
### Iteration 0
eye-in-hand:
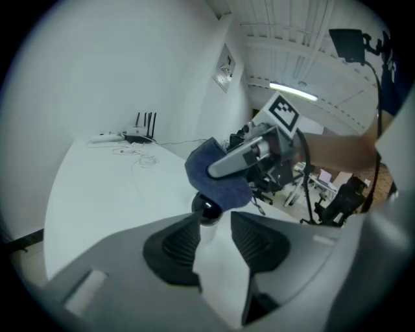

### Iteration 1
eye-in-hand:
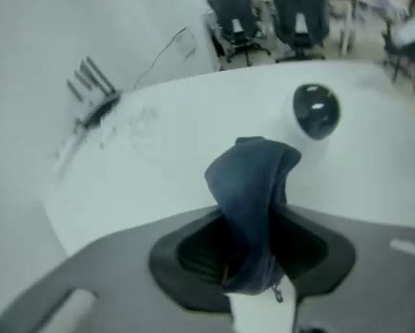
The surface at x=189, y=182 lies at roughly 0.8ft from the camera.
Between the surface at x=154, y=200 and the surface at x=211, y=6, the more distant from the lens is the surface at x=211, y=6.
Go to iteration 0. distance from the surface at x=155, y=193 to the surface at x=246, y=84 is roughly 11.3ft
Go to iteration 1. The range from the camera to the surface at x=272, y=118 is 0.8ft.
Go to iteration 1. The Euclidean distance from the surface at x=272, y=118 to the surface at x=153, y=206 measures 0.9ft.
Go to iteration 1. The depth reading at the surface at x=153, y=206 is 0.8ft.
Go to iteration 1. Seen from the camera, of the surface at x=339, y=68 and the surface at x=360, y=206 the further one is the surface at x=339, y=68.
